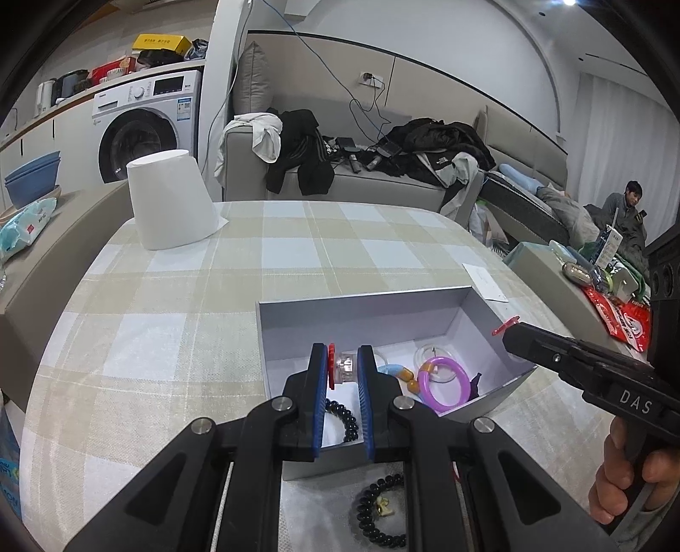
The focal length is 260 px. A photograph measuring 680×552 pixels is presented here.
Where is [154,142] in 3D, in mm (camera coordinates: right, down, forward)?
(-884, -700, 862)

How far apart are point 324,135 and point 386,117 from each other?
1.535 feet

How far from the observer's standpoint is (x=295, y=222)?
1.316ft

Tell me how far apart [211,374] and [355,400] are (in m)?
0.112

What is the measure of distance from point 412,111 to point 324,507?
2.104m

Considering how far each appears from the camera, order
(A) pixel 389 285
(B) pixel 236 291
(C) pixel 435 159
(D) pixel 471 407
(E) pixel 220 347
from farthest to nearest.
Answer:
(C) pixel 435 159
(A) pixel 389 285
(B) pixel 236 291
(E) pixel 220 347
(D) pixel 471 407

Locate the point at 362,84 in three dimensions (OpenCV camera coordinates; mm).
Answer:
(152, -1397, 1370)

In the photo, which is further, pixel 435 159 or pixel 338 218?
pixel 435 159

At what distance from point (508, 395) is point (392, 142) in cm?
143.1

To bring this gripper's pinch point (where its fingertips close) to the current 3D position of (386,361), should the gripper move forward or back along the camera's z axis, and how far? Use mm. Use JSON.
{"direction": "forward", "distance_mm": 85}

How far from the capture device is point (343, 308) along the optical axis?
18.3 cm

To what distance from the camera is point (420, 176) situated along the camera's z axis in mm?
1257

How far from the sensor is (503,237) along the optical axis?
158.1 cm

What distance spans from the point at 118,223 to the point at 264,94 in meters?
1.087

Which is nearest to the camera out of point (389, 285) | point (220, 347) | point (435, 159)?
point (220, 347)

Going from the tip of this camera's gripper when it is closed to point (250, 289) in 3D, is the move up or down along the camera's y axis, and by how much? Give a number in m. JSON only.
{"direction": "up", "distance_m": 0.035}

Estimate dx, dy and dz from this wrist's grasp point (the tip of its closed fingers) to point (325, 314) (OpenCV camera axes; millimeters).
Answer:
(-9, -18, 50)

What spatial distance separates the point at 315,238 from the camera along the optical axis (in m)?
0.369

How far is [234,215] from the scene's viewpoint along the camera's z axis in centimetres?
39.6

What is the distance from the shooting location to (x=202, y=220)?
0.318 meters

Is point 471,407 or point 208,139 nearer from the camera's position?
point 471,407

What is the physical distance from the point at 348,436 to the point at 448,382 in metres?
0.101

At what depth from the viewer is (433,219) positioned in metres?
0.532

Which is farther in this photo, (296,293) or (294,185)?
(294,185)

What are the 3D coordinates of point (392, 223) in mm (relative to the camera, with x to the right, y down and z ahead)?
(98, -123, 466)

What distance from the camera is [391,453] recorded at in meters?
0.062

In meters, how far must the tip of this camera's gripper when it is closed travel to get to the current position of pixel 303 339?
0.065
